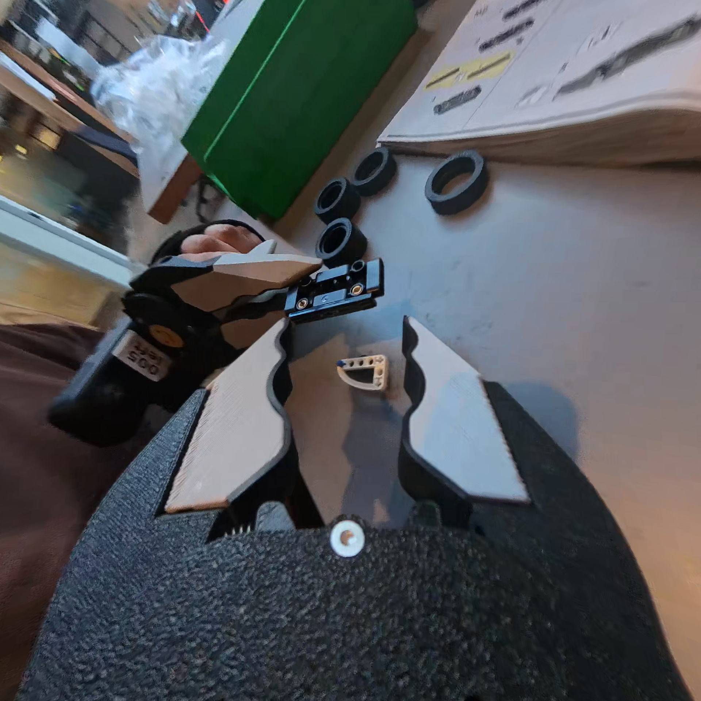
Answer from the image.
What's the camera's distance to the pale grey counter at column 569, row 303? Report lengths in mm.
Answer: It's 150 mm away.
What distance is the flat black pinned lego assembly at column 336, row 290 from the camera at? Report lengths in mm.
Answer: I'd say 155 mm.
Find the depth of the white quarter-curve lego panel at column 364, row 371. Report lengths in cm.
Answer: That's 21.2 cm.
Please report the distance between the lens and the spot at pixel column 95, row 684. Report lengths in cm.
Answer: It's about 3.7 cm away.
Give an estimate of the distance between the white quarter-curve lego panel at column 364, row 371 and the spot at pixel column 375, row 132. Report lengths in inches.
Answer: It comes to 10.5 in.
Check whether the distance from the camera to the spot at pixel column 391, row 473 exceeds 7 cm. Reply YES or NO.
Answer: YES.
